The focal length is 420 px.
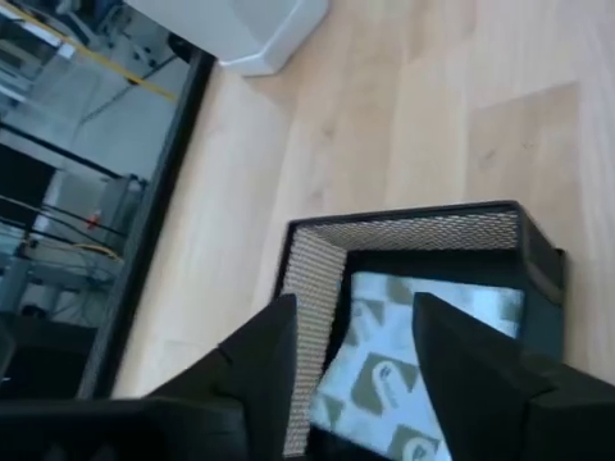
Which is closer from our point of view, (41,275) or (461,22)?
(461,22)

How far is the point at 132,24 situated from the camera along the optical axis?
12.598 feet

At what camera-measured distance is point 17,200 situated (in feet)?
8.485

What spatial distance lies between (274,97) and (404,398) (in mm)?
267

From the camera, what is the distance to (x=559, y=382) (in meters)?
0.059

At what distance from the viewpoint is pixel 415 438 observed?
0.538ft

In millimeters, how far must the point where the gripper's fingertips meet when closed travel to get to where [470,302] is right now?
75

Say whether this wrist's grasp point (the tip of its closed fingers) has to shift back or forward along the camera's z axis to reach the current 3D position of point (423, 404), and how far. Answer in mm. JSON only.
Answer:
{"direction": "forward", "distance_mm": 59}

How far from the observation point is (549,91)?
189 mm

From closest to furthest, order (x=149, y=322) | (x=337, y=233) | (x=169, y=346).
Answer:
(x=337, y=233) → (x=169, y=346) → (x=149, y=322)

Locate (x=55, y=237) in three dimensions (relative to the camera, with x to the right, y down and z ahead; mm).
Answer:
(-1655, 47, 2736)

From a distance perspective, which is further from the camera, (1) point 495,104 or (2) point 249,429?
(1) point 495,104

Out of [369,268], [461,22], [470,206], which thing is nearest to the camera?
[470,206]

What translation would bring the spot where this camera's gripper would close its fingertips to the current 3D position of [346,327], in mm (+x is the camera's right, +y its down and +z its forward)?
(8, 29, 100)

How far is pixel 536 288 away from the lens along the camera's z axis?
0.140 meters

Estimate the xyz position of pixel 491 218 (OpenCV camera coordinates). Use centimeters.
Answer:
(6.2, -0.4, 13.8)

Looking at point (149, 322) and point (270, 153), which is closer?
point (270, 153)

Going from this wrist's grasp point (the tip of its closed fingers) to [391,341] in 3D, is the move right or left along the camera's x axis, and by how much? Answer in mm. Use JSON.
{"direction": "right", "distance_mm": 26}

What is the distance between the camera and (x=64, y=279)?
8.691 ft

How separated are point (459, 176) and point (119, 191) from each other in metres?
2.953

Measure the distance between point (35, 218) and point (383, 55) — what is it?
296.5 centimetres

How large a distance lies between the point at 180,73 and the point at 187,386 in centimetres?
341.2

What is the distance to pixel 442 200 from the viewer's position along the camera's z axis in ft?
0.677

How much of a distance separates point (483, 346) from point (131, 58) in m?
4.608

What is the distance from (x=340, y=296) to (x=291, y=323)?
0.131 m

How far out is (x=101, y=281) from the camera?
2772mm

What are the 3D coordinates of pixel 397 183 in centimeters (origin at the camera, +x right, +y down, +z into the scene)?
(5.0, -2.6, 23.0)
